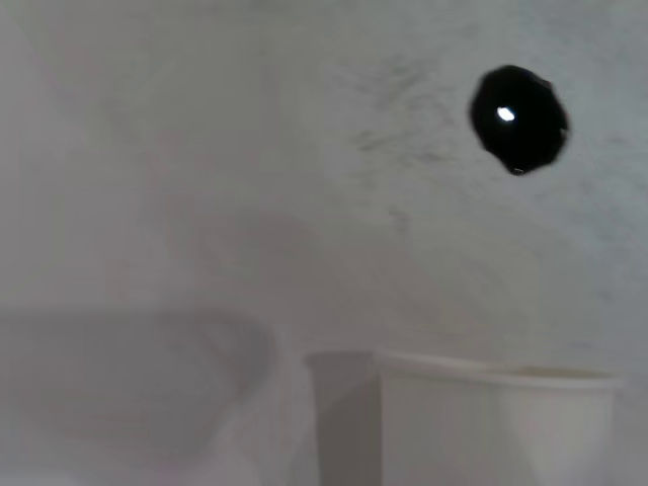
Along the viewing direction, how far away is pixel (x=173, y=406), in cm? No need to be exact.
~22 cm.

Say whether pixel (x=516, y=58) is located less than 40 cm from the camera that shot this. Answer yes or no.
Yes.

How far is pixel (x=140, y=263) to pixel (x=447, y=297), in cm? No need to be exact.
~11 cm.

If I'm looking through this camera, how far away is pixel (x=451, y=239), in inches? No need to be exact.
~9 in.

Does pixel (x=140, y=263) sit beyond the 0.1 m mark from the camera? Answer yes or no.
Yes.

